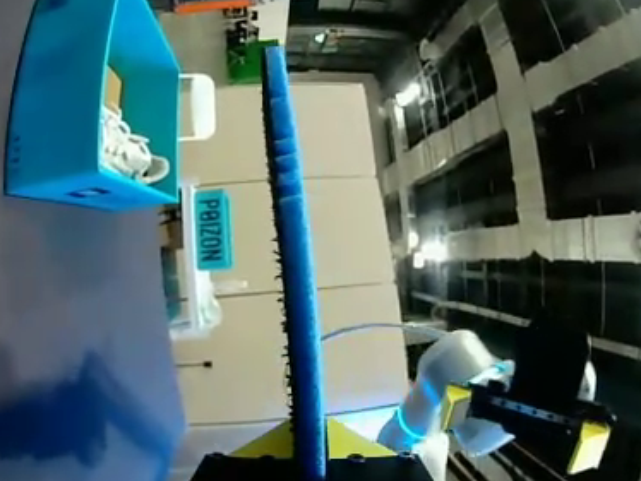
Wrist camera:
Judge whether the spot at pixel (566,71) lies more than 5.7 ft away from the camera. (Y/N)
Answer:
Y
Judge whether the spot at pixel (321,26) lies more than 16 ft away from the camera. (Y/N)
Answer:
Y
Judge whether the spot at pixel (237,394) lies more than 13 ft away from the camera. (Y/N)
Answer:
N
Judge whether the spot at pixel (86,475) lies more than 3 ft away from the camera. (Y/N)
Answer:
N
Judge whether the spot at pixel (314,214) lies more than 5 ft away from the camera. (Y/N)
Answer:
Y
Judge whether the spot at pixel (213,156) lies more than 10 ft away from the camera. (Y/N)
Answer:
N
